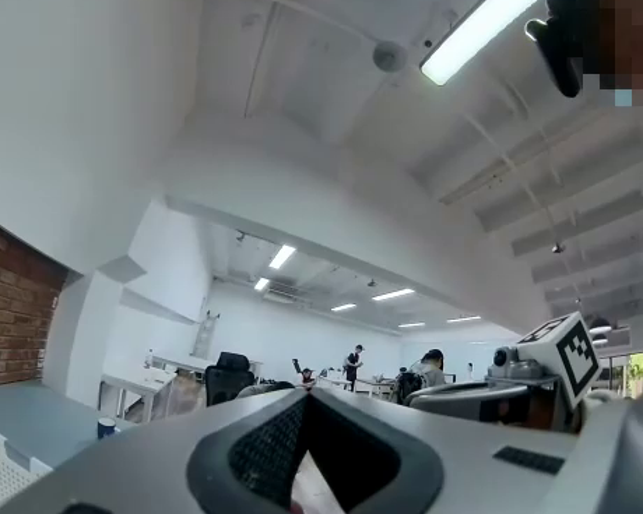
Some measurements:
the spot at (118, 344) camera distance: 4.6 ft.
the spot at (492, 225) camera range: 9.4 ft.
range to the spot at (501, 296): 9.3 ft.
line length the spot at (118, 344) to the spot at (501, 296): 16.7 ft.
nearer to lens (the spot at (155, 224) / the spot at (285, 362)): The spot at (155, 224).
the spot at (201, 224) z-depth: 10.4 ft.
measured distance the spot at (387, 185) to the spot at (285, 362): 14.5 ft.
